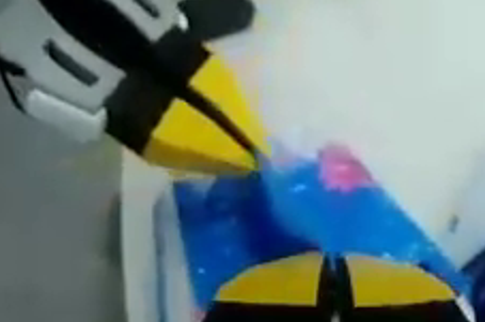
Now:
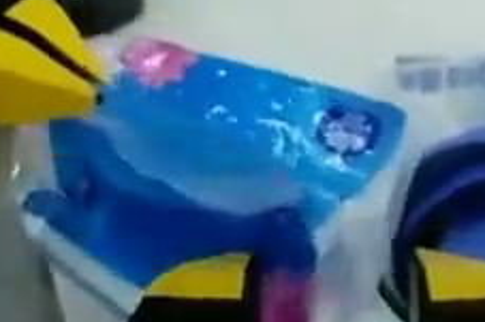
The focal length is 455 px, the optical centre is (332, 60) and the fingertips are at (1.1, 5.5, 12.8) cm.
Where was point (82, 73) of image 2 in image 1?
[248, 146]
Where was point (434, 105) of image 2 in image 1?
out of view
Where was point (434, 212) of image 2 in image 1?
out of view
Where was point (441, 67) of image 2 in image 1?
out of view
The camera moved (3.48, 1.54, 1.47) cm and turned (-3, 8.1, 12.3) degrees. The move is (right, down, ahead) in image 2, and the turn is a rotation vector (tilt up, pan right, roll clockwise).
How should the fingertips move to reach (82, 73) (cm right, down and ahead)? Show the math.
Same point in image 1: (248, 146)
Lens distortion: too large to triangulate
Depth by eye: about 13.5 cm
Right of the camera: about -8.3 cm
Down from the camera: about 0.5 cm
From the fingertips = (right, down, depth) - fingertips = (-8.3, 0.5, 13.5) - (1.1, 5.5, 12.8) = (-9.4, -5.0, 0.7) cm
Between the fingers? no
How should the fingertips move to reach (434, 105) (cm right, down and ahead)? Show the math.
Same point in image 1: out of view, so can't triangulate
Depth by eye: about 27.3 cm
Right of the camera: about 6.3 cm
Down from the camera: about 2.8 cm
From the fingertips = (right, down, depth) - fingertips = (6.3, 2.8, 27.3) - (1.1, 5.5, 12.8) = (5.2, -2.7, 14.5) cm
Between the fingers? no
